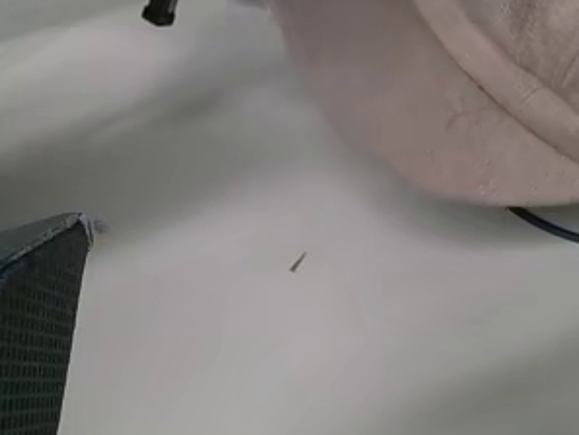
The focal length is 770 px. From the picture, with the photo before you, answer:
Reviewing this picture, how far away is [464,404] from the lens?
0.925 feet

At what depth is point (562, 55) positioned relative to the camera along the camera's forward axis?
25.5 cm

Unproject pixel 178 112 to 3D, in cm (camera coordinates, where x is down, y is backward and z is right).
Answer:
(-5.5, -39.7, -5.8)

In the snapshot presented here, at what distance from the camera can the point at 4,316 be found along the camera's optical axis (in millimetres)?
71

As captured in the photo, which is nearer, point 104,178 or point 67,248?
point 67,248

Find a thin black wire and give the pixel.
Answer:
[570,237]

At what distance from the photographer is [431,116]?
0.294 metres

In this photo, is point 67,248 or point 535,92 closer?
point 67,248

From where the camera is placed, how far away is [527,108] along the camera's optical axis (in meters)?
0.278

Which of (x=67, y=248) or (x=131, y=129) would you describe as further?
(x=131, y=129)

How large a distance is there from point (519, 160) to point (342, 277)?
0.282 feet

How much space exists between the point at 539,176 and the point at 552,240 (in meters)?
0.044

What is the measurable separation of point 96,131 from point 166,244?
0.088 meters

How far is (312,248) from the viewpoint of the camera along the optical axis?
0.335m

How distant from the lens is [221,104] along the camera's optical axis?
1.309 feet

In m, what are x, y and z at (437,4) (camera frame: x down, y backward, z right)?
(-0.083, -0.299, 0.057)

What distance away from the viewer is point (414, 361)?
0.968 ft
